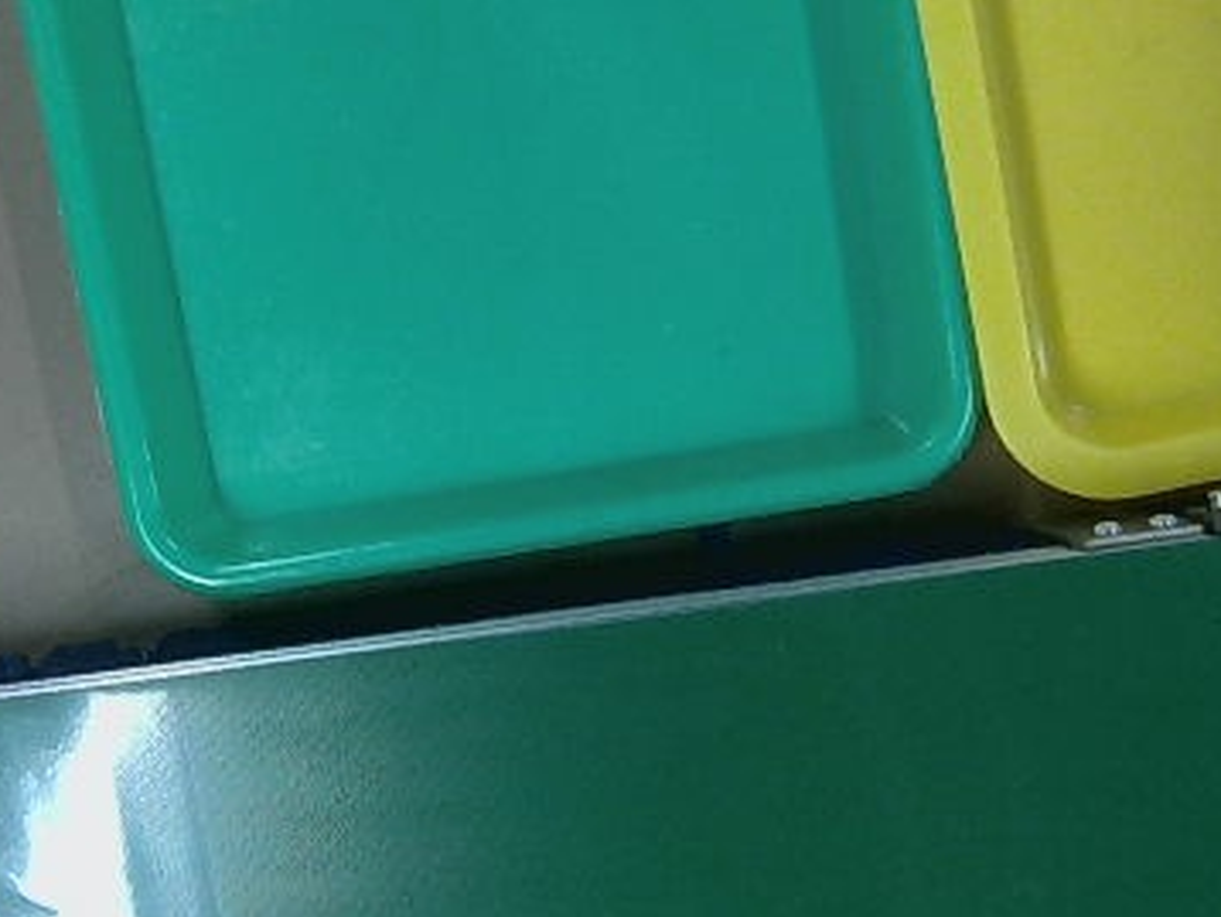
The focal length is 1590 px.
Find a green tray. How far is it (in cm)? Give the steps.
Location: (503, 175)
Opposite edges: (70, 223), (926, 89)
Span in pixels = √((926 - 70)² + (223 - 89)²) = 866 px
Physical span ≈ 24.6 cm
Depth = focal length · physical span / span in pixels = 1590 · 24.6 / 866 = 45.2 cm
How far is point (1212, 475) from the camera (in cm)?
44.8
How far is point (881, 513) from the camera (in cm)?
48.0
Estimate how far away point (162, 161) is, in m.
0.470
